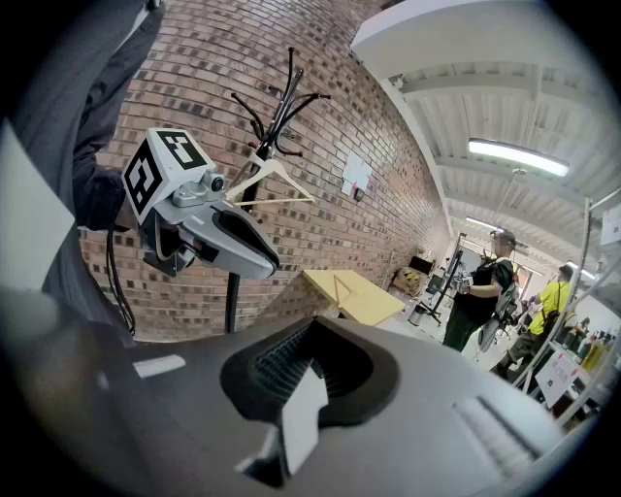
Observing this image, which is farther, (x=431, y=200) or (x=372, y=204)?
(x=431, y=200)

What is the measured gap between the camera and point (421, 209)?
80.79 inches

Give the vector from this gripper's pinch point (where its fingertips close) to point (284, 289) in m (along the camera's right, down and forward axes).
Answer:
(-0.208, 0.285, 0.946)

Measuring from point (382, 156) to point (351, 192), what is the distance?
0.510 meters

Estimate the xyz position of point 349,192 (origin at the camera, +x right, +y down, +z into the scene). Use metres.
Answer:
(0.273, -0.392, 1.071)

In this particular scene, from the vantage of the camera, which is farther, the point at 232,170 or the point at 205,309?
the point at 205,309

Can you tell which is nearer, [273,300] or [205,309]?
[205,309]

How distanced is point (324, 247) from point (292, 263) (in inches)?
11.09

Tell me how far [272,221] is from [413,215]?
2.069 metres

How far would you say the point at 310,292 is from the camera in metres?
1.227

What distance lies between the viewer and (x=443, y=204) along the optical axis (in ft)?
9.569

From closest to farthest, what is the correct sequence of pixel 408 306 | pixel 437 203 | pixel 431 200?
pixel 408 306 < pixel 431 200 < pixel 437 203

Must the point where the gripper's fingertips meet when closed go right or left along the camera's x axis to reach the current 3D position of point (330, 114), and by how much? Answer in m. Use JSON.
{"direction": "right", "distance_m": 0.111}

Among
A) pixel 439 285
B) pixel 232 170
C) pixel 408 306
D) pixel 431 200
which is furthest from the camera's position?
pixel 439 285

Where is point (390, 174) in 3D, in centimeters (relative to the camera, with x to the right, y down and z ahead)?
(75.7, -69.2, 128.3)

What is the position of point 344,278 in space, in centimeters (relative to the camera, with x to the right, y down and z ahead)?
(25.6, 28.0, 118.2)

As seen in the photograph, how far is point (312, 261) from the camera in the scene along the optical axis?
111.1 centimetres

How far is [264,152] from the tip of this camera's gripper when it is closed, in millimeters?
546

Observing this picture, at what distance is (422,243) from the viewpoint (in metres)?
2.684

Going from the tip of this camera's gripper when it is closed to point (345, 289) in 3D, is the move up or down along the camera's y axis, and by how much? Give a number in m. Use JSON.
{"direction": "down", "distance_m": 0.258}

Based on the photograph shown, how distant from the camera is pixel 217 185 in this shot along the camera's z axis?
5.40 inches

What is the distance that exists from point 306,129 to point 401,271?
227.0cm

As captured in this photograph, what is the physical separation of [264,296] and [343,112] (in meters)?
1.390

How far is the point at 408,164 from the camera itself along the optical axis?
1410 millimetres

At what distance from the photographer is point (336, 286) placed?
3.146 feet

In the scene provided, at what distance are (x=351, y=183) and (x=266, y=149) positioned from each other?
0.758 metres

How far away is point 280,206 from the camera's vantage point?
821mm
